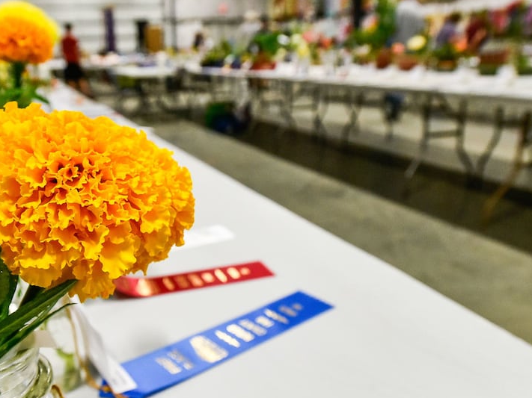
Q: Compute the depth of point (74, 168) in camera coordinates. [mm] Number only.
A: 194
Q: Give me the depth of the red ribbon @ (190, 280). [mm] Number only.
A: 491
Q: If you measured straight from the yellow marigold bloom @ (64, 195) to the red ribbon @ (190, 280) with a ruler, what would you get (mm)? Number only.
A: 309
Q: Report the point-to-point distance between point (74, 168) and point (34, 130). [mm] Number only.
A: 18
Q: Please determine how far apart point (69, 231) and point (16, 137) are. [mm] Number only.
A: 35
